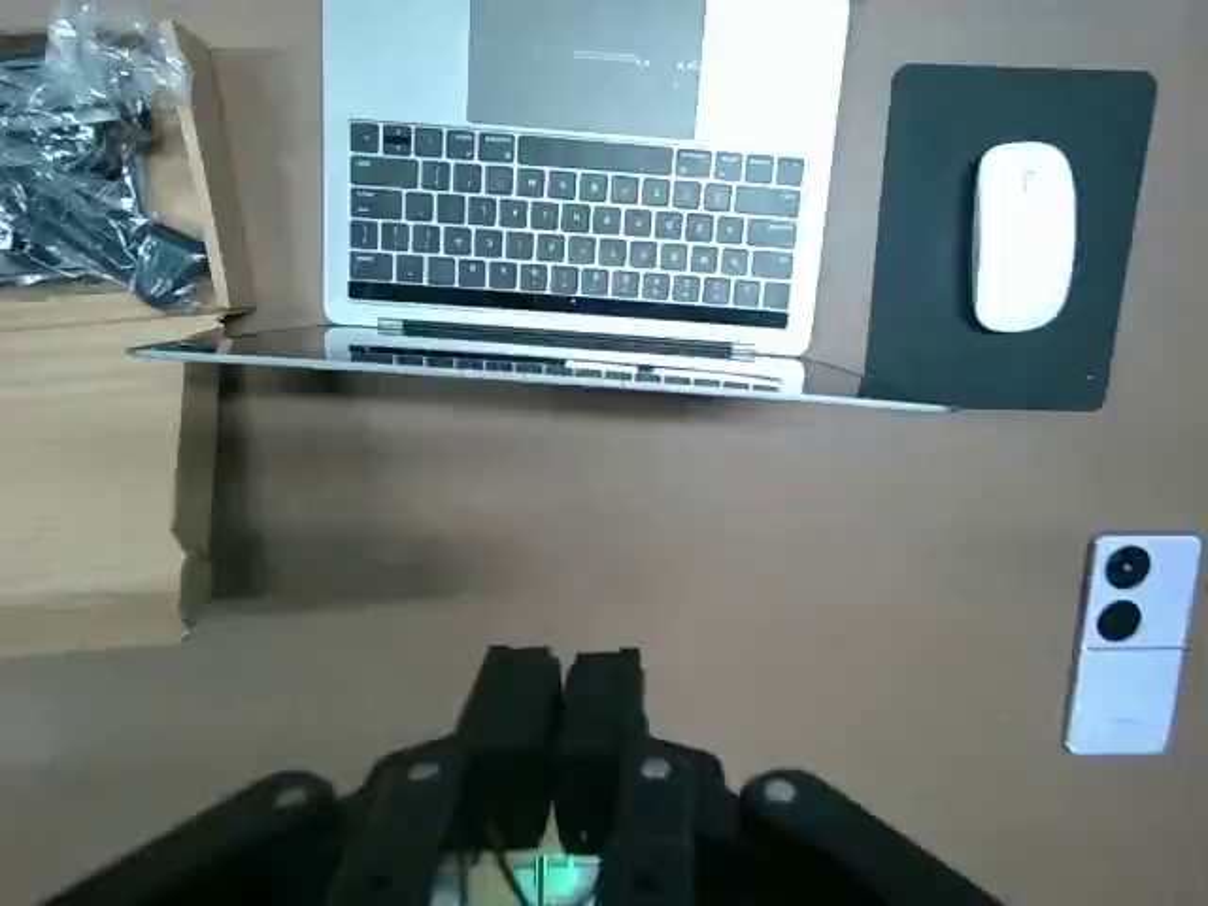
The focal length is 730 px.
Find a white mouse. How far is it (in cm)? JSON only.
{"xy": [1025, 212], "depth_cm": 43.1}
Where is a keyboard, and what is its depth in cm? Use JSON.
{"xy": [638, 227], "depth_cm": 44.5}
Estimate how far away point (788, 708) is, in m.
0.518
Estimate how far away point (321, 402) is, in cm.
46.7
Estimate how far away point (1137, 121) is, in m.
0.445
